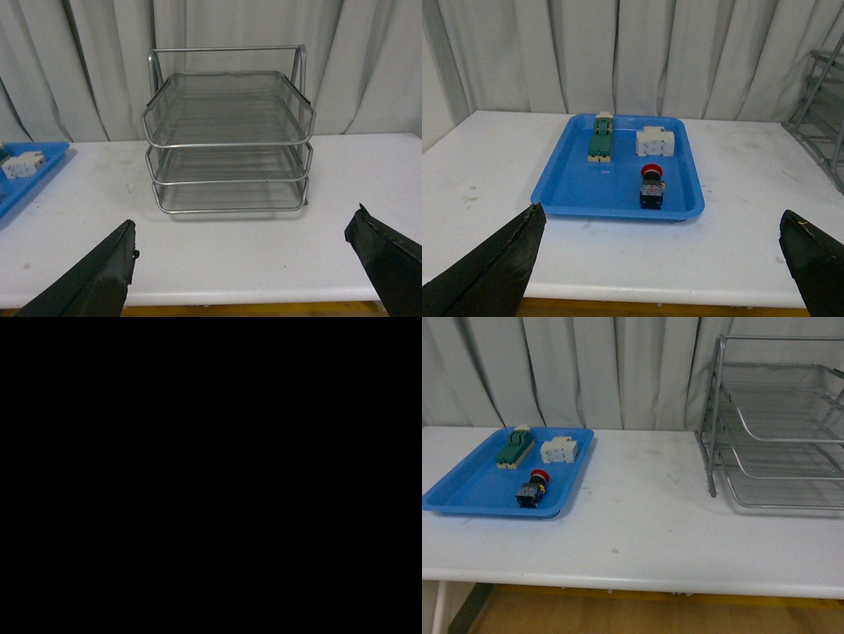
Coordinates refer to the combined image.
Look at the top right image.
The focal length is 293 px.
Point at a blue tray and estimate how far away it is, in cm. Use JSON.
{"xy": [574, 185], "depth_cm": 51.4}
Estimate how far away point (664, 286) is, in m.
0.357
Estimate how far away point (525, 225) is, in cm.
8.5
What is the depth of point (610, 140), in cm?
58.7
